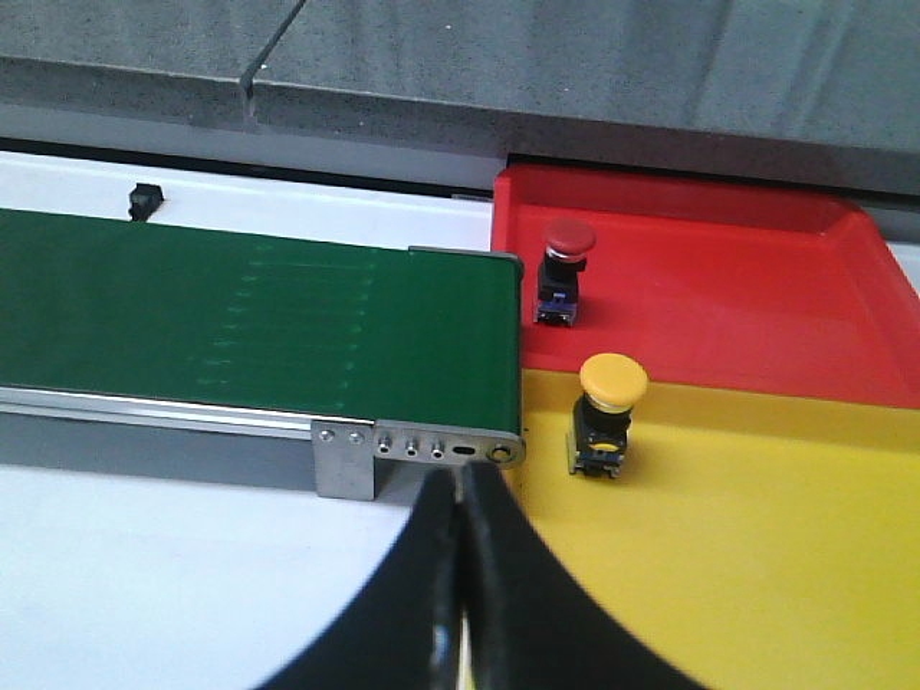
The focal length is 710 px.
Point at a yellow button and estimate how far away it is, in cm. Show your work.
Position in the image: (614, 380)
Edges: (590, 356), (636, 402)
Size in the image = √((636 − 590)² + (402 − 356)²) = 65 px
Actual size ≈ 3.7 cm
Distance from the camera = focal length × actual size / size in the image = 710 × 3.7 / 65 = 40.4 cm
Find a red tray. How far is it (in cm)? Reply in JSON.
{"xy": [729, 286], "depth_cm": 57.9}
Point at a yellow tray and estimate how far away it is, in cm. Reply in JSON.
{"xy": [752, 542], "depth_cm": 40.7}
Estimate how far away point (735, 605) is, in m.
0.38
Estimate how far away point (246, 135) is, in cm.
63.0
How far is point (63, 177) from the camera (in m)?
0.63
